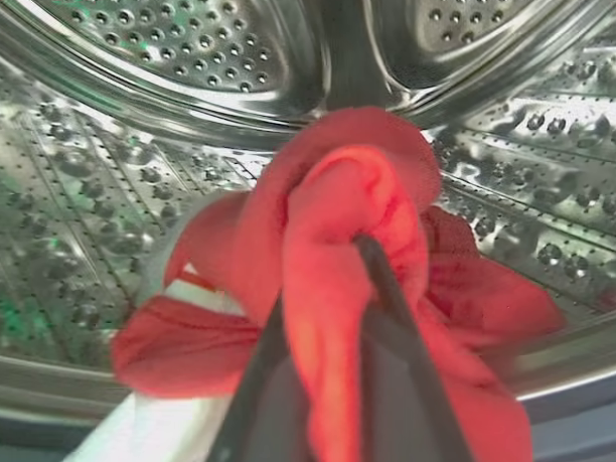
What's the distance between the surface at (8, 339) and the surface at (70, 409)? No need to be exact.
4cm
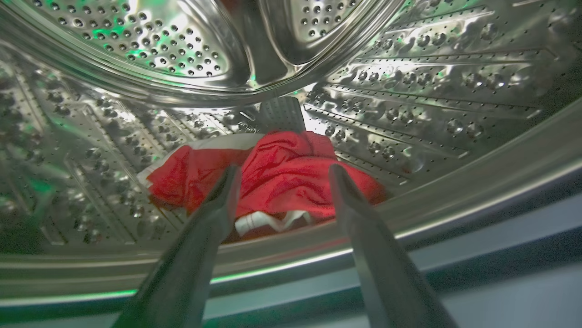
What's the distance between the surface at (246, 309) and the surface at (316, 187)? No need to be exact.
10cm
